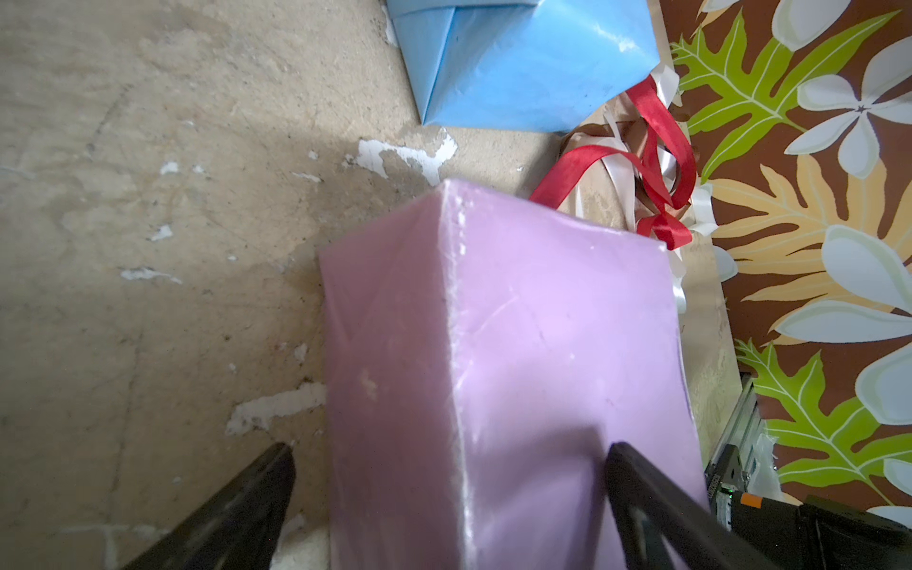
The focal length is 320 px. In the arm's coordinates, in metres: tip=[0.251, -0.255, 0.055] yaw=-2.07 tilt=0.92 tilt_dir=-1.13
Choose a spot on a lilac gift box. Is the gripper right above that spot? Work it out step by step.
Lilac gift box: pixel (505, 345)
Spot straight below the gripper: (454, 462)
Error right in the picture ~ -0.008 m, after correcting for the viewing angle (in raw pixels, the point is right of the landing spot)
Error up in the picture ~ 0.031 m
Picture right, in the arm's axes = (cos(yaw), sin(yaw)) = (cos(-2.07), sin(-2.07)) = (-0.479, -0.878)
Picture up, in the arm's axes = (-sin(yaw), cos(yaw)) = (0.878, -0.479)
Move = error right * picture right + error up * picture up = -0.008 * (-0.479, -0.878) + 0.031 * (0.878, -0.479) = (0.031, -0.008) m
New position = tip + move = (0.251, -0.255) + (0.031, -0.008) = (0.282, -0.263) m
Distance to move = sqrt(0.031**2 + (-0.008)**2) = 0.032 m
Lined up (within 0.02 m)? 0.032 >= 0.02, so no
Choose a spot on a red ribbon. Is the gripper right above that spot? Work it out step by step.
Red ribbon: pixel (574, 163)
Spot straight below the gripper: (454, 462)
Error right in the picture ~ 0.110 m
Error up in the picture ~ 0.143 m
Picture right, in the arm's axes = (cos(yaw), sin(yaw)) = (cos(-2.07), sin(-2.07)) = (-0.479, -0.878)
Picture up, in the arm's axes = (-sin(yaw), cos(yaw)) = (0.878, -0.479)
Move = error right * picture right + error up * picture up = 0.110 * (-0.479, -0.878) + 0.143 * (0.878, -0.479) = (0.073, -0.165) m
New position = tip + move = (0.251, -0.255) + (0.073, -0.165) = (0.324, -0.420) m
Distance to move = sqrt(0.073**2 + (-0.165)**2) = 0.180 m
Lined up (within 0.02 m)? 0.180 >= 0.02, so no
